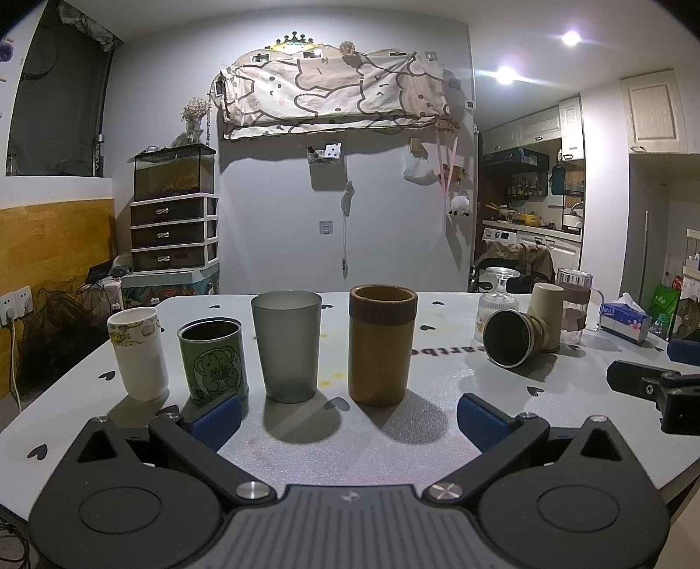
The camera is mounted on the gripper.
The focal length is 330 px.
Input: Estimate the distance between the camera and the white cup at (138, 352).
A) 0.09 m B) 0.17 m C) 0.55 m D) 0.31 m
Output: D
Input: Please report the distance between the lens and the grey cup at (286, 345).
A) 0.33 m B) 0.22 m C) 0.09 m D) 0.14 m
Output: A
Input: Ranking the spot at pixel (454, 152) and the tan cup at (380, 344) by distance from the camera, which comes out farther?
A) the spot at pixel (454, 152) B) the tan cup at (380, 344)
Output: A
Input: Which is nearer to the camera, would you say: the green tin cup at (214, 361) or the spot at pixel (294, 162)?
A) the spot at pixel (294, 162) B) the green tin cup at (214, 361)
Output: B
